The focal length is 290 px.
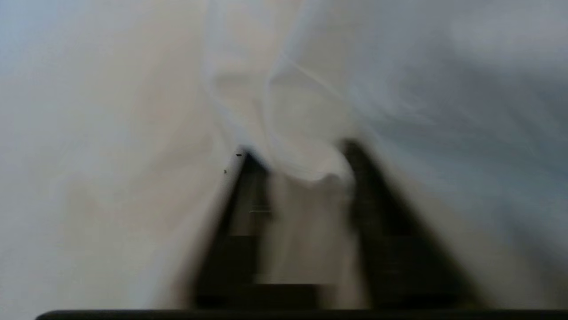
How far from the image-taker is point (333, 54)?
0.128 metres

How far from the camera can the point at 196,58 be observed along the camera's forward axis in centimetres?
13.6

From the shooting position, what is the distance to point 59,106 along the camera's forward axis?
136mm

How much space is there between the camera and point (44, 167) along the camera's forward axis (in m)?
0.129

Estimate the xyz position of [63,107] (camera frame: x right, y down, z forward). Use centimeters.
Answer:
(-10.7, -2.6, 13.6)

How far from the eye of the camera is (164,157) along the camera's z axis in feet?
0.416

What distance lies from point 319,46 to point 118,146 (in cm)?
10.2

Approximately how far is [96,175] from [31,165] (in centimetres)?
3.2

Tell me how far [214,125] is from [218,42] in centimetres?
4.1

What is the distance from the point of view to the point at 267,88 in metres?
0.128

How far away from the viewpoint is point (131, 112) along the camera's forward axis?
0.133 meters

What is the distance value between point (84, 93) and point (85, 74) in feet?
0.033

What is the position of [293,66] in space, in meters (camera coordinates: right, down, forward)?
(0.004, -0.043, 0.128)

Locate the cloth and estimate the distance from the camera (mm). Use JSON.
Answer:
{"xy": [111, 134], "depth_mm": 131}

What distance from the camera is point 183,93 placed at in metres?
0.133
